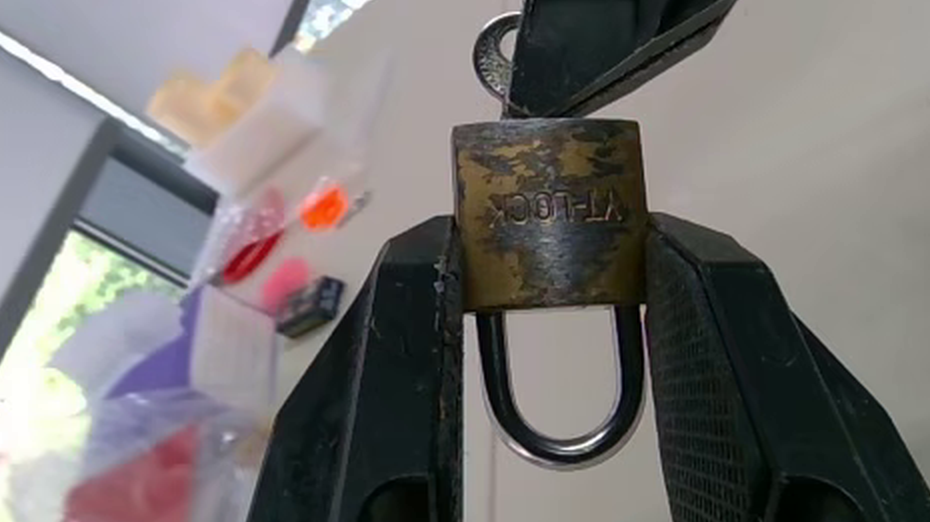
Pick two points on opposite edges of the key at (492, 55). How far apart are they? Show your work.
Real size ≈ 1.1 cm
Edges: (487, 90), (498, 17)
Apparent size = √((498 − 487)² + (90 − 17)²) = 74 px
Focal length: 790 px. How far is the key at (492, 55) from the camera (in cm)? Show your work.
Distance from the camera = focal length × real size ÷ apparent size = 790 × 1.1 ÷ 74 = 11.7 cm
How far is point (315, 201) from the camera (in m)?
0.601
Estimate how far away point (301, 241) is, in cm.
58.0
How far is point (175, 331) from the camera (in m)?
0.476
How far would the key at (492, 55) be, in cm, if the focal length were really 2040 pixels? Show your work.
Distance from the camera = focal length × real size ÷ apparent size = 2040 × 1.1 ÷ 74 = 30.3 cm
